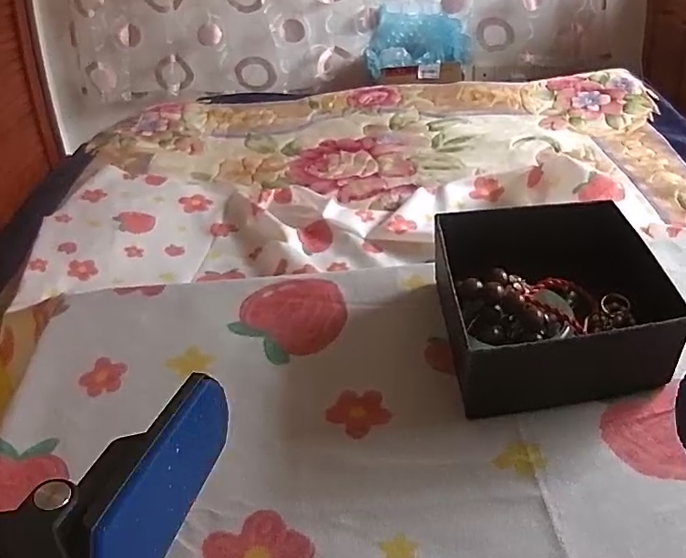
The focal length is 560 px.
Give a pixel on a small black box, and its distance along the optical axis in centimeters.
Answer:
(574, 371), 27.5 centimeters

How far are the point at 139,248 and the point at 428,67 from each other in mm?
1346

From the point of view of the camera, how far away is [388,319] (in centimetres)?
37.1

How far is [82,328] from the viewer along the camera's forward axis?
39.3 centimetres

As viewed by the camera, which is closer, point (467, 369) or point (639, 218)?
point (467, 369)

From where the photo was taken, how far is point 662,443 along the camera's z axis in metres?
0.26

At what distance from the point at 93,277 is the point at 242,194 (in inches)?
14.07

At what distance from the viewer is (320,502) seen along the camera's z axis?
0.27 m

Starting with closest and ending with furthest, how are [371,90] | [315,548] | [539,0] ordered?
[315,548]
[371,90]
[539,0]

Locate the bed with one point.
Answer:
(362, 554)

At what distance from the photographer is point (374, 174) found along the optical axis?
1.11 meters

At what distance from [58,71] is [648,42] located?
245.1 centimetres

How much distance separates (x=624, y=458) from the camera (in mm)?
260

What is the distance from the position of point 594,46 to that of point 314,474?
220.5cm

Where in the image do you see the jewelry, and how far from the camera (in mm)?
(545, 308), 305 mm

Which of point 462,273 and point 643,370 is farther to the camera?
point 462,273

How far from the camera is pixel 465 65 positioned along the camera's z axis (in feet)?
6.35

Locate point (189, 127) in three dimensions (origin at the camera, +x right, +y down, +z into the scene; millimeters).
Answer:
(-387, -360, 1315)

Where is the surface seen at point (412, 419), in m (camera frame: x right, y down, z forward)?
(0.037, 0.079, 0.305)

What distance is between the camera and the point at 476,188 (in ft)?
3.33
